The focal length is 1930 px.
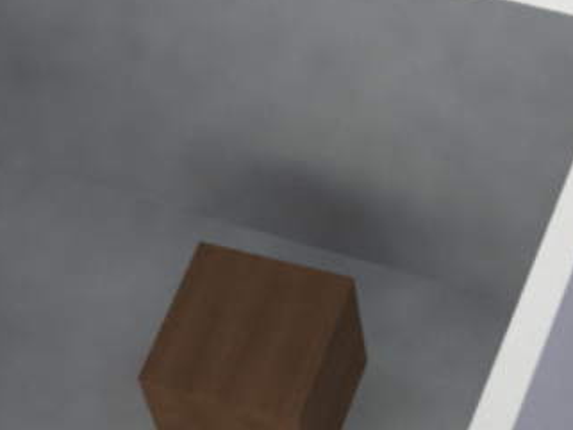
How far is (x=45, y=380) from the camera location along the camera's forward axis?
19.17 inches

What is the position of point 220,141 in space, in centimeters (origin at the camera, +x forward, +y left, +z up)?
(47.6, 1.6, 1.8)

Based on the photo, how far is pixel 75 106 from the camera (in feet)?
1.606

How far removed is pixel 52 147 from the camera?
20.14 inches

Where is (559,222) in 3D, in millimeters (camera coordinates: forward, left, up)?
(356, -51, -1)

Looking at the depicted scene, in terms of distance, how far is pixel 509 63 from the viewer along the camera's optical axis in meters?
0.404

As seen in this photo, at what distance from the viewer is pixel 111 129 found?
0.492 m

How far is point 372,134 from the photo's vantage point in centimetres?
44.7

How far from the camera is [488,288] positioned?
1.584 feet

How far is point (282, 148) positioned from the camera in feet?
1.533

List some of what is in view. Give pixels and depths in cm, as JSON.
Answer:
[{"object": "block", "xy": [256, 368], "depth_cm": 43.7}]
